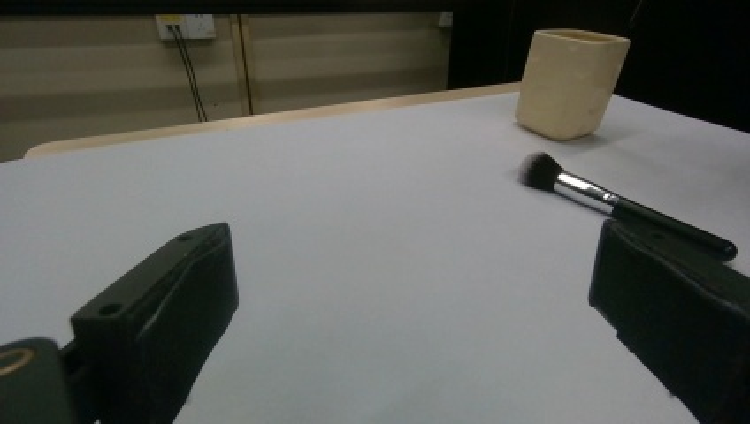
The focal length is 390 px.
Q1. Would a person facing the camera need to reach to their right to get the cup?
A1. No.

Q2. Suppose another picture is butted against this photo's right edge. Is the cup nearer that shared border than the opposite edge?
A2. Yes.

